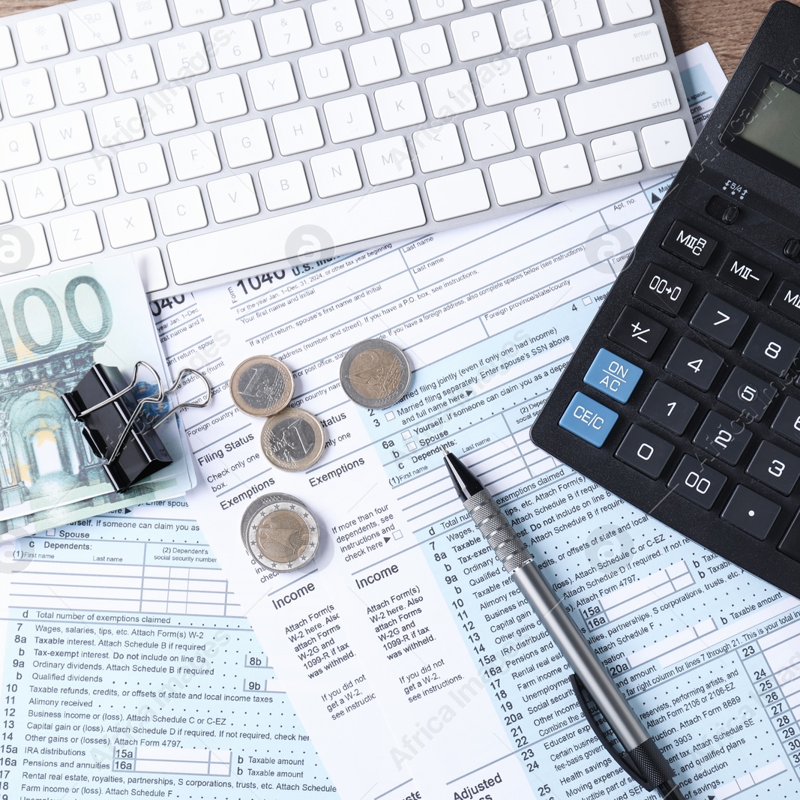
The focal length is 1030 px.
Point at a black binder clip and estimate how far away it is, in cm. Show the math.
Location: (124, 421)
Endpoints: (109, 367), (142, 477)
Size in the image = sqrt((142 - 109)^2 + (477 - 367)^2) = 115 px
Real size: about 3.7 cm
Depth = focal length * real size / size in the image = 1030 * 3.7 / 115 = 33.1 cm
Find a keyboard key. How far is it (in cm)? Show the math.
Location: (283, 227)
Endpoints: (170, 263), (420, 200)
Size in the image = sqrt((420 - 170)^2 + (263 - 200)^2) = 258 px
Real size: about 8.5 cm
Depth = focal length * real size / size in the image = 1030 * 8.5 / 258 = 33.9 cm
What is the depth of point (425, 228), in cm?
34.2
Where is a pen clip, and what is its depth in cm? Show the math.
Location: (604, 738)
Endpoints: (568, 677), (648, 791)
Size in the image = sqrt((648 - 568)^2 + (791 - 677)^2) = 139 px
Real size: about 4.4 cm
Depth = focal length * real size / size in the image = 1030 * 4.4 / 139 = 32.6 cm
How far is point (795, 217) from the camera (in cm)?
32.3
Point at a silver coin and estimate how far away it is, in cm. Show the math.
Location: (280, 531)
Endpoints: (248, 504), (310, 561)
Size in the image = sqrt((310 - 248)^2 + (561 - 504)^2) = 84 px
Real size: about 2.8 cm
Depth = focal length * real size / size in the image = 1030 * 2.8 / 84 = 34.3 cm
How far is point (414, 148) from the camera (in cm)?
34.1
